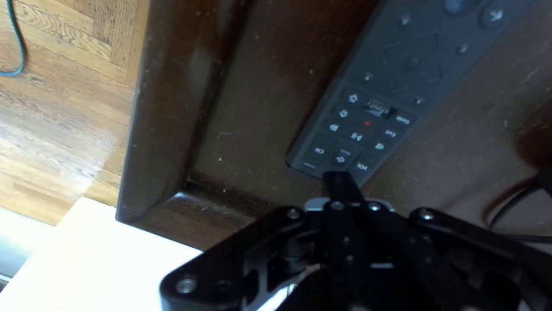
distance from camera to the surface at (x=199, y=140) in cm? About 19.2 cm.
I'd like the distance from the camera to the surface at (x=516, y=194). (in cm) About 19.4 cm.
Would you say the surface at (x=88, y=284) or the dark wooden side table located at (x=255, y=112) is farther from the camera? The surface at (x=88, y=284).
